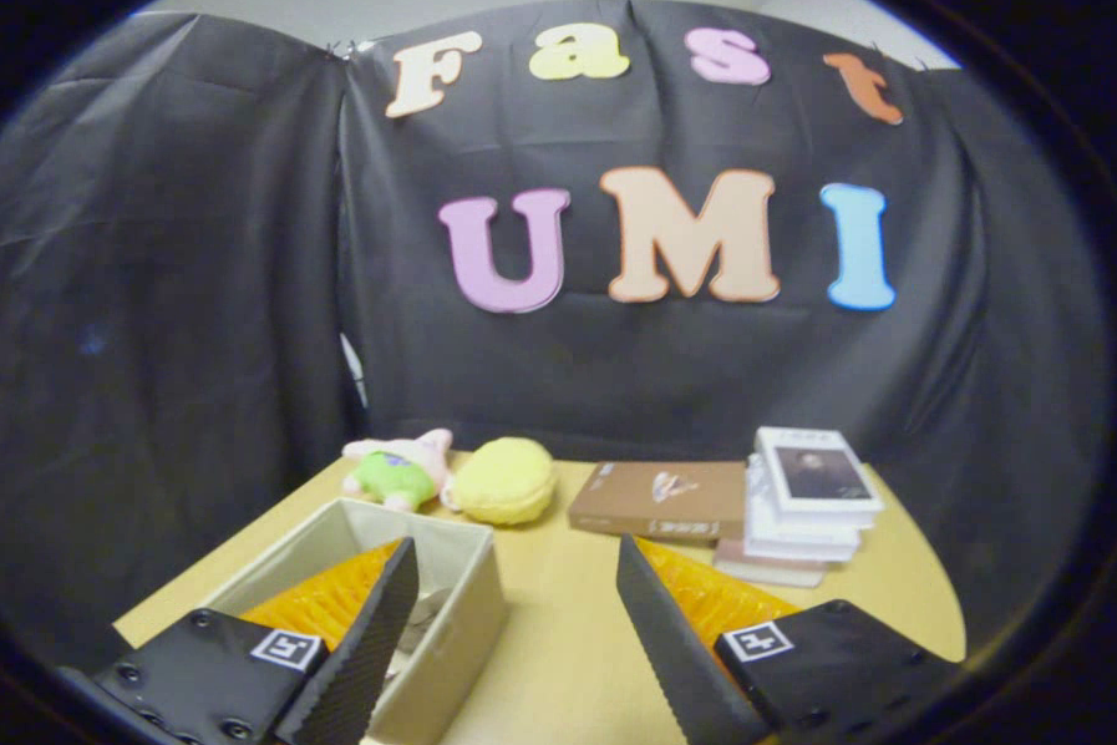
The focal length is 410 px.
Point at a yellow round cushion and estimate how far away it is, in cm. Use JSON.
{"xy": [504, 484], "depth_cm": 57.5}
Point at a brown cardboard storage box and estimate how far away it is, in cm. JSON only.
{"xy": [349, 527], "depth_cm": 41.8}
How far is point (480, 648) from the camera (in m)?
0.332
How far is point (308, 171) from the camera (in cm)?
77.7
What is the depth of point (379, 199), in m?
0.920
